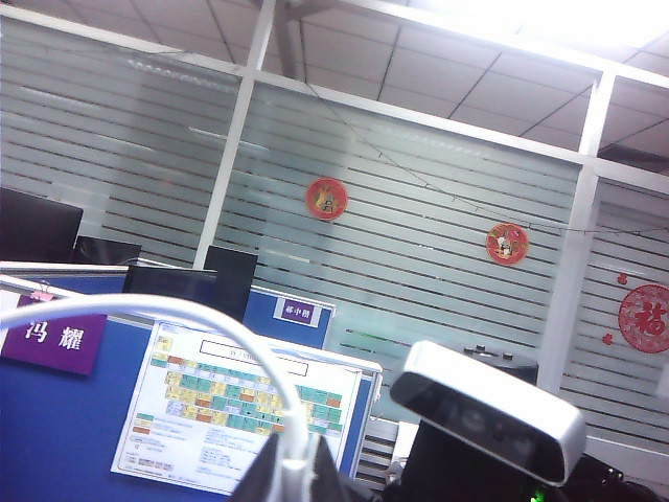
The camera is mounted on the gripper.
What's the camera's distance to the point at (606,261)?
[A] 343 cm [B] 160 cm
B
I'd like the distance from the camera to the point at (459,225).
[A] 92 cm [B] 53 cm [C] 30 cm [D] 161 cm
D
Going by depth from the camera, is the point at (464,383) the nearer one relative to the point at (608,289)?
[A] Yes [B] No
A
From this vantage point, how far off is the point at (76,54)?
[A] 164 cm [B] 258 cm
A
